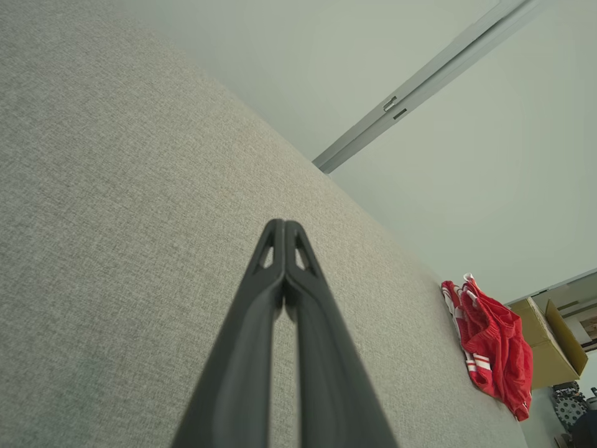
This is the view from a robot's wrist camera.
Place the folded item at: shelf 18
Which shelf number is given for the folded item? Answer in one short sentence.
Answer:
The folded item should go on shelf 18.
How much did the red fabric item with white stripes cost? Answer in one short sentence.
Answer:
The photo doesn't show its price, so I can't tell.
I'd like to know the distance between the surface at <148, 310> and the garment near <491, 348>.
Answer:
51.6 centimetres.
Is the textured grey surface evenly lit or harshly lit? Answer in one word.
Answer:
Evenly
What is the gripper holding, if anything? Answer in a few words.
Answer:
Nothing, it's empty
